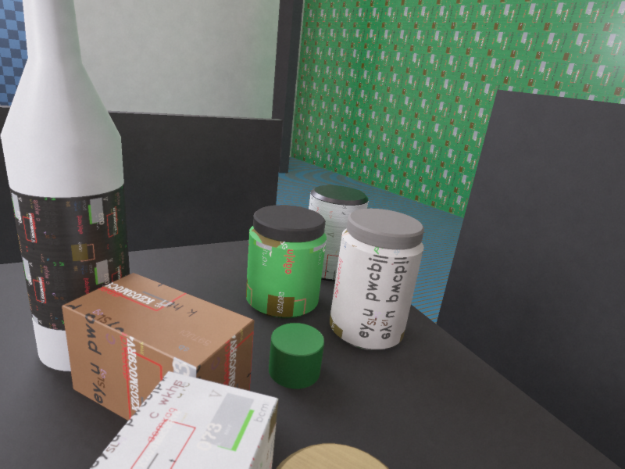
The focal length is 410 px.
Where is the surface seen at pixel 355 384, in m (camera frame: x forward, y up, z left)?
(0.360, -0.132, -0.037)

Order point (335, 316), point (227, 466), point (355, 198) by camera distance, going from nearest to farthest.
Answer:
point (227, 466)
point (335, 316)
point (355, 198)

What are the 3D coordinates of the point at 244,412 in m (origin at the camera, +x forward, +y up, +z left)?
(0.216, -0.093, 0.036)

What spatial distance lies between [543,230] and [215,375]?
2.127 feet

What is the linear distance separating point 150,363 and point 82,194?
129 millimetres

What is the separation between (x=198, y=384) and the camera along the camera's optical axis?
0.759 ft

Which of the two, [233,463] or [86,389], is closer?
[233,463]

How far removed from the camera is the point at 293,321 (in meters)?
0.44

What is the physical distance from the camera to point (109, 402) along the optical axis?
0.995 feet

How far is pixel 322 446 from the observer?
25.6 centimetres

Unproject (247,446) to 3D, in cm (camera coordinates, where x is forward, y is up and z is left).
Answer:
(19.7, -10.2, 3.1)

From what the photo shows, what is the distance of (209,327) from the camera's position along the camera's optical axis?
0.29 m

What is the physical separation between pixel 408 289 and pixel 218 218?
0.52 metres

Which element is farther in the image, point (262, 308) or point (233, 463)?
point (262, 308)

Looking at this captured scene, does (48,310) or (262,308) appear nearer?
(48,310)

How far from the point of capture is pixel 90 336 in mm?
288

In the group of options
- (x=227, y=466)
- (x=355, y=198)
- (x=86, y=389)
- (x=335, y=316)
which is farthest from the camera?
(x=355, y=198)

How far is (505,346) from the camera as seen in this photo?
0.80 m

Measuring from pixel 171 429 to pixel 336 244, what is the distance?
333mm

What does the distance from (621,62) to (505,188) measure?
6.935 ft

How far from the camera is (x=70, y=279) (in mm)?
309

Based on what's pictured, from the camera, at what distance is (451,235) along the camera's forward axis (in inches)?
104.93

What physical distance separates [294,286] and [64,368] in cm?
21.2
